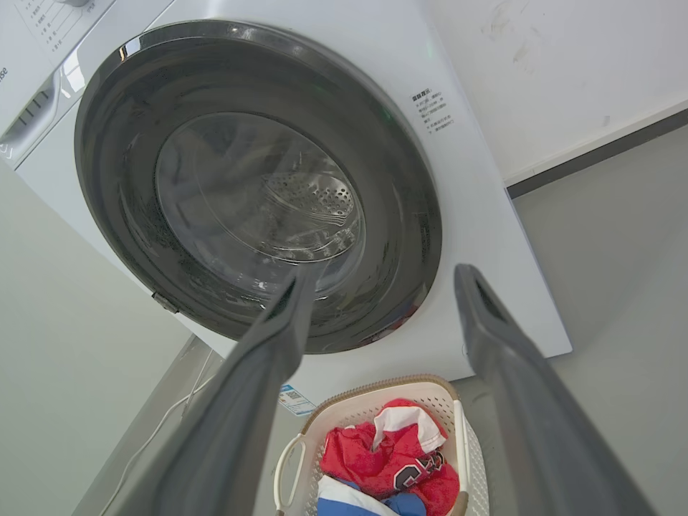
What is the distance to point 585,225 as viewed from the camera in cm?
79.2

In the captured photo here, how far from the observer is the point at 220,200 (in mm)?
551

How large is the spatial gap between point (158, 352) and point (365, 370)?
1033 mm

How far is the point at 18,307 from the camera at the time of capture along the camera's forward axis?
1.077m

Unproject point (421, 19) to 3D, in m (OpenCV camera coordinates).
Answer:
(0.073, -0.229, 0.327)

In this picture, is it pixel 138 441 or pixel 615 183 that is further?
pixel 138 441

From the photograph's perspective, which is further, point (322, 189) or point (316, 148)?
point (322, 189)

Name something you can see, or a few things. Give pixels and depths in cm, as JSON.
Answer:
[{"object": "door", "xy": [115, 193], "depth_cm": 49.9}]

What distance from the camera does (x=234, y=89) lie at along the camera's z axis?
380 millimetres

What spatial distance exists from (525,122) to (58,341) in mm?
1510

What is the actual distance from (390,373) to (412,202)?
15.75 inches

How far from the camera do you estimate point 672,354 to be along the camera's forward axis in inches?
19.39

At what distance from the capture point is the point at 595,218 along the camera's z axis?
78.5 cm

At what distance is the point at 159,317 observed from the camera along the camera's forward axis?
143.4 cm

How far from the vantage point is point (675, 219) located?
0.654m

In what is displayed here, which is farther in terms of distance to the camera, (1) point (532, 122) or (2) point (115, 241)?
(1) point (532, 122)

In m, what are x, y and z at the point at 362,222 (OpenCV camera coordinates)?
(0.024, -0.049, 0.476)

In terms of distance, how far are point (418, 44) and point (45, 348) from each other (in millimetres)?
1312
